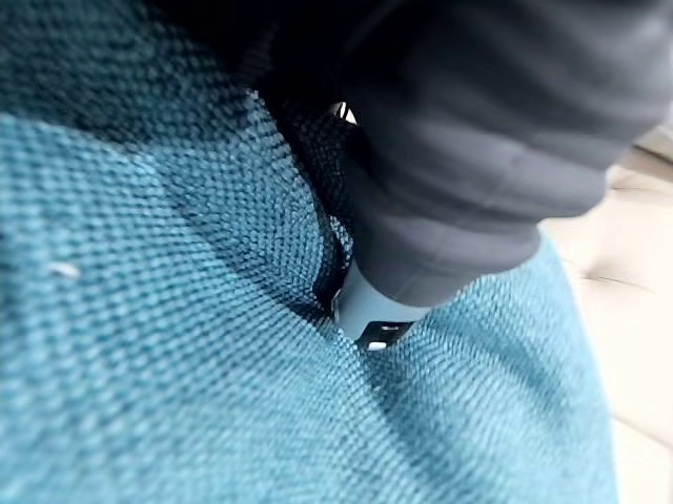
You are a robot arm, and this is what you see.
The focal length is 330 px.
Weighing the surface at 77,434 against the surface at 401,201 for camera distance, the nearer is the surface at 77,434.
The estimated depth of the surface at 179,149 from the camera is 3 in.
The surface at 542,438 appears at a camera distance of 4 in.
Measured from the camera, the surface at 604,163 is 2 in away.
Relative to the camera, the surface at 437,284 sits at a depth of 3 in.
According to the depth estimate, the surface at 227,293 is 3 in from the camera.
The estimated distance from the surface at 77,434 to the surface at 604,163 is 4 in.
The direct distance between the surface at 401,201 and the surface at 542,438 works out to 3 in.
